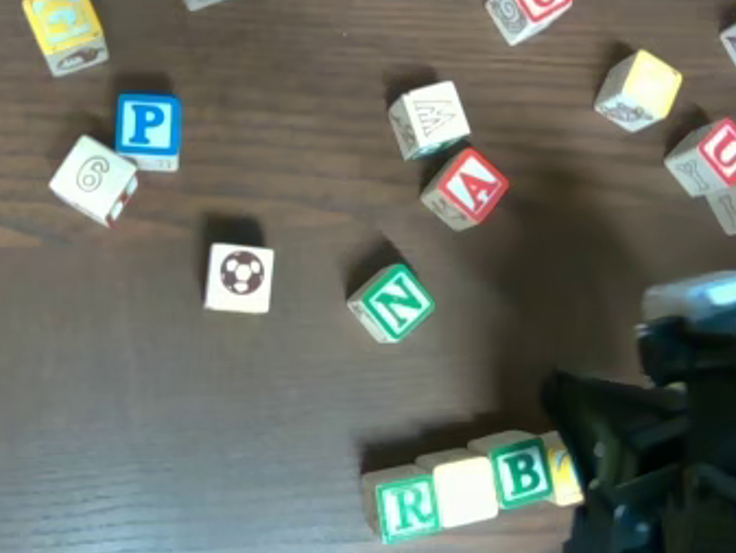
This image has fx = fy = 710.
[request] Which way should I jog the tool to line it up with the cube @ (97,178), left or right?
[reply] Left.
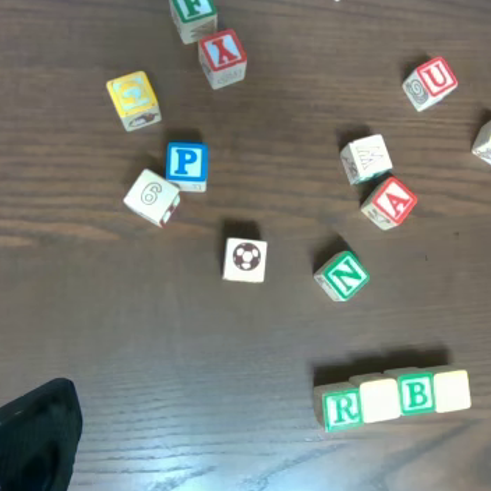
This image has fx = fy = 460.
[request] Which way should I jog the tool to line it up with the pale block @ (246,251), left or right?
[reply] Left.
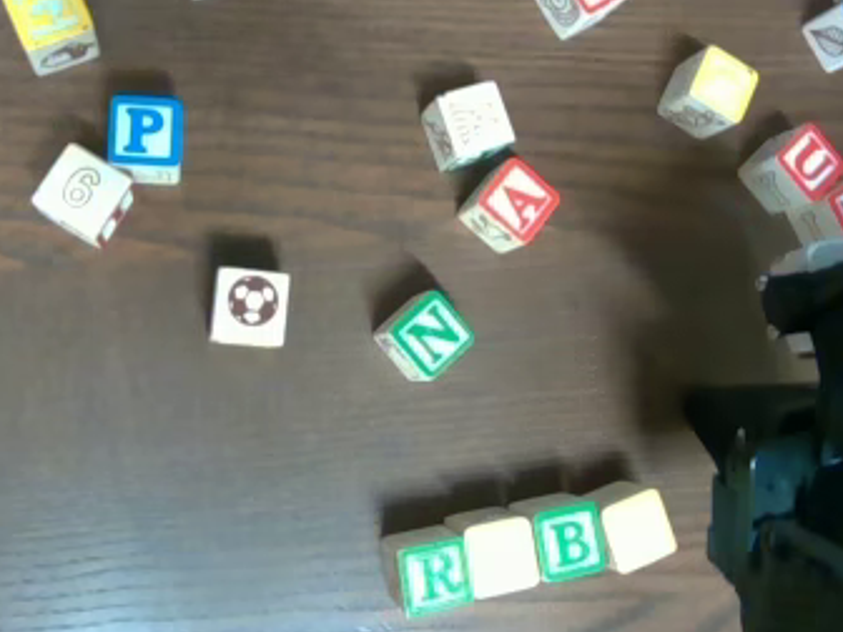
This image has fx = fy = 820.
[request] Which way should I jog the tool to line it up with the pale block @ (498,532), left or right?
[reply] Right.
